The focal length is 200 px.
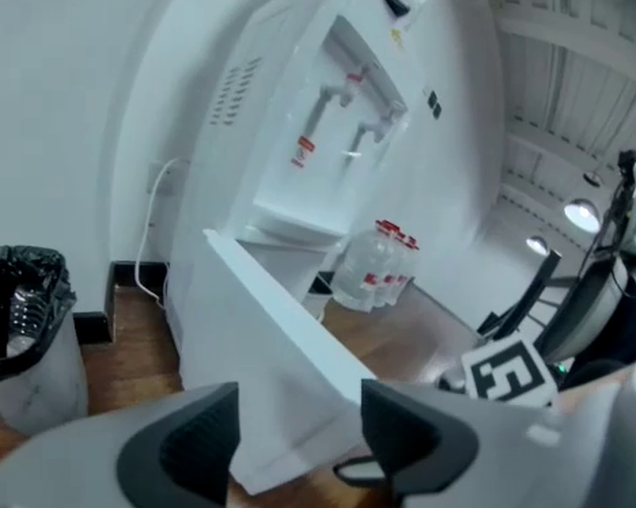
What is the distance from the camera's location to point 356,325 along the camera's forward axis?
102.6cm

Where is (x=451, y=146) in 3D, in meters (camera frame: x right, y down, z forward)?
(1.092, -0.888, 1.481)

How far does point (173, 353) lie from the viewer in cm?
40.6

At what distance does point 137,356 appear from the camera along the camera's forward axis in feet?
1.125

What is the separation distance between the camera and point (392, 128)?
39.0cm

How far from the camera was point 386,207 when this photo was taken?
128.8cm

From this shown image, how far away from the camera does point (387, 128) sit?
33.4 centimetres

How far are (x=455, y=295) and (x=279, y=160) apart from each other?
3811mm

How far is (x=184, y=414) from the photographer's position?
0.055 metres

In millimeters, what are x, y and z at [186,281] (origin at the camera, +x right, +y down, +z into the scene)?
(-268, 52, 363)

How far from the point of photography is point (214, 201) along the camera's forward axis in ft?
0.939

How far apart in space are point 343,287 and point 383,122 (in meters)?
0.890

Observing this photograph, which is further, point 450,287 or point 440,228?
point 450,287

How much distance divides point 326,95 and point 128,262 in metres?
0.683

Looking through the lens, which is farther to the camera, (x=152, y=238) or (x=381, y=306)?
(x=381, y=306)

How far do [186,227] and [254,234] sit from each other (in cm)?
19.6

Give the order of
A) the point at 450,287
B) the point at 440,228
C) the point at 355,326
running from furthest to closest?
1. the point at 450,287
2. the point at 440,228
3. the point at 355,326

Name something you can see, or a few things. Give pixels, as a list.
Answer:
- door [267,347]
